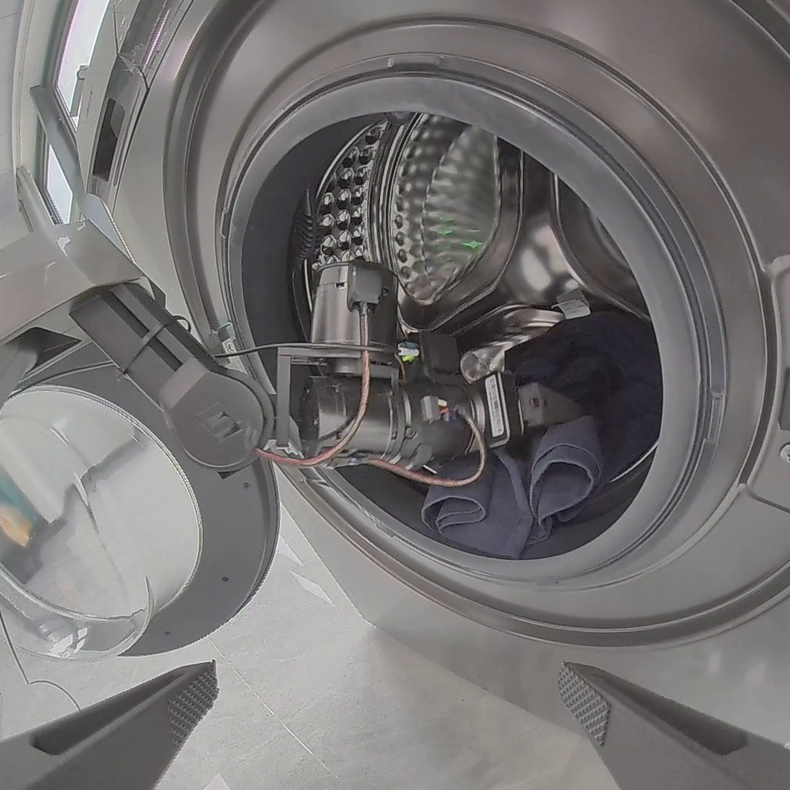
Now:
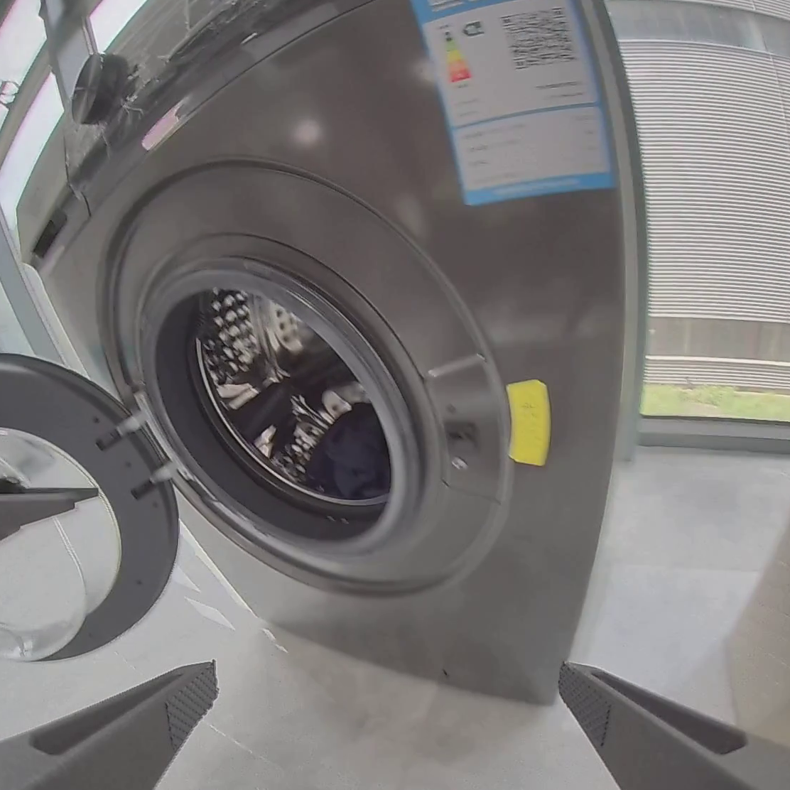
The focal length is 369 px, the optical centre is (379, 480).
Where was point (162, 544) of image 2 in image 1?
[255, 532]
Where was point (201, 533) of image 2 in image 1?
[305, 519]
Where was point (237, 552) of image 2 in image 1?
[349, 550]
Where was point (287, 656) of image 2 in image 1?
[395, 671]
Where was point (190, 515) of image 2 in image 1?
[292, 498]
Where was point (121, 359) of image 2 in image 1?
[204, 295]
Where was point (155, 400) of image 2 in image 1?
[247, 347]
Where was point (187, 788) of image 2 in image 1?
out of view
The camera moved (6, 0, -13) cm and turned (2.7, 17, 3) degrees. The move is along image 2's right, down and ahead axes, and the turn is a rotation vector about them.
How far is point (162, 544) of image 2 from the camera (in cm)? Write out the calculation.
Match in image 1: (255, 532)
Lens distortion: too large to triangulate
Estimated depth ≈ 45.6 cm
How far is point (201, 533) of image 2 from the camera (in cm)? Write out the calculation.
Match in image 1: (305, 519)
Lens distortion: too large to triangulate
Estimated depth ≈ 56.6 cm
